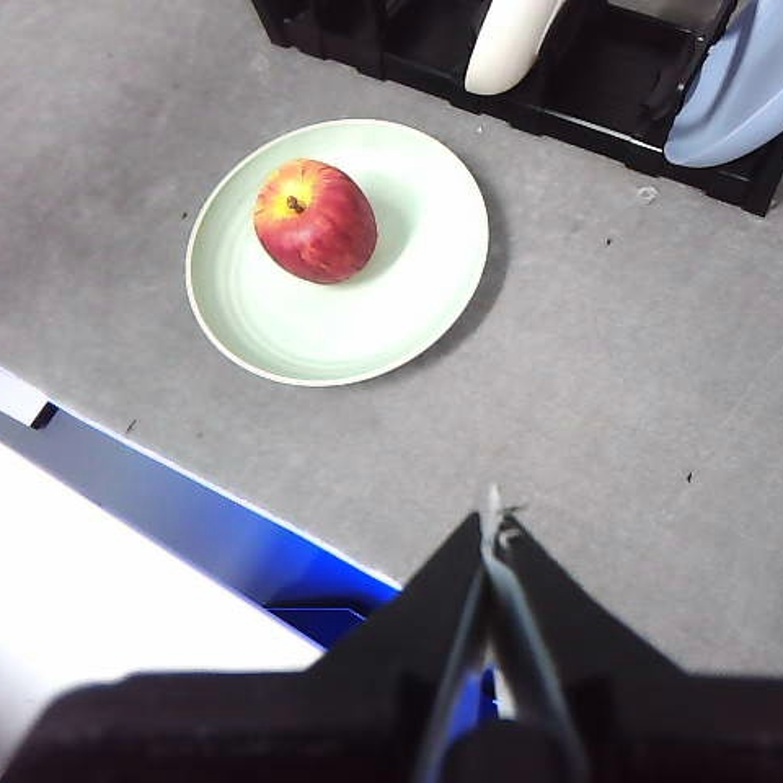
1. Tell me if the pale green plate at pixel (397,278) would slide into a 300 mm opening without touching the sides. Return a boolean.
true
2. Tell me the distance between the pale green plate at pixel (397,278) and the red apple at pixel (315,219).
approximately 7.5 cm
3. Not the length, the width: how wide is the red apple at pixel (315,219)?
approximately 7.7 cm
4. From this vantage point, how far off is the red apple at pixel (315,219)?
approximately 43.4 cm
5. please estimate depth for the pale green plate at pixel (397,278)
approximately 49.1 cm
